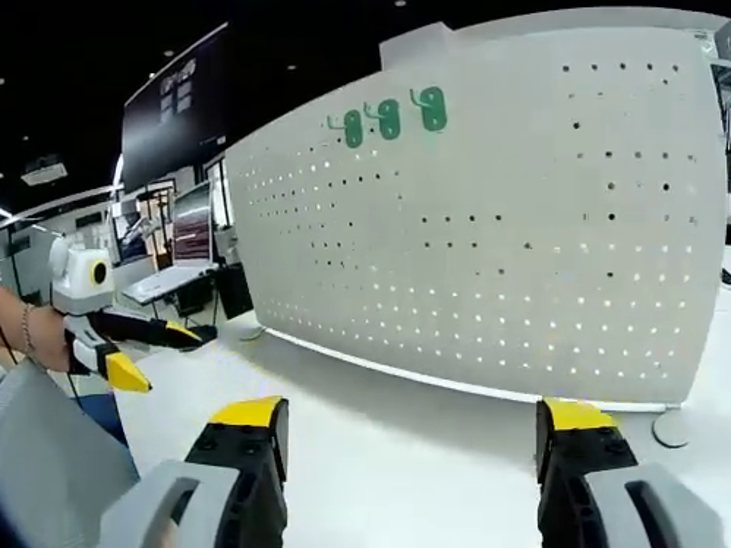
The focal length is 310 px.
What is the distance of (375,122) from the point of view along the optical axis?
30.7cm

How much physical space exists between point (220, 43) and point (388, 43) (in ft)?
8.765

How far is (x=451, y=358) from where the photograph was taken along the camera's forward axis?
0.340 metres

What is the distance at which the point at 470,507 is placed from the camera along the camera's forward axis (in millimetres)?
188

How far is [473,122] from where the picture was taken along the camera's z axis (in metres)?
0.242

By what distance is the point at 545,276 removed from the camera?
0.803ft

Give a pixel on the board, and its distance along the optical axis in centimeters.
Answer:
(507, 235), 25.7 centimeters

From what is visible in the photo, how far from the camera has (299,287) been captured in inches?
19.12

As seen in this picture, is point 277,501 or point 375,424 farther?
point 375,424

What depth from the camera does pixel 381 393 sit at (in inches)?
14.69

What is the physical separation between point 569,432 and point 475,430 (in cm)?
24.0

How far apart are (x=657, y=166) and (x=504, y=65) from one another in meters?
0.158

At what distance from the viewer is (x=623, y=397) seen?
0.217 m

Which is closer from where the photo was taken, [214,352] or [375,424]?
[375,424]

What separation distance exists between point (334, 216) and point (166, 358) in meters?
0.488

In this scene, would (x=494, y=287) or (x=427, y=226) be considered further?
(x=427, y=226)

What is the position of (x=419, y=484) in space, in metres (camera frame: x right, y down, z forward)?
(0.041, 0.188, 0.227)

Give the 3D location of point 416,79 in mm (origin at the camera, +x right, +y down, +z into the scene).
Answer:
(46, -192, 261)
